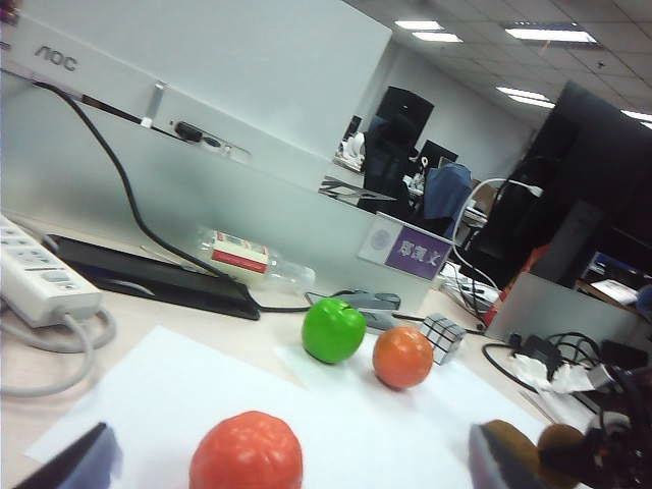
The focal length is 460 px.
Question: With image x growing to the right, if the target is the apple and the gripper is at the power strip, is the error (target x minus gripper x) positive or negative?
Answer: positive

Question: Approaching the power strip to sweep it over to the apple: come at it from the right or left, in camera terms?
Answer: left

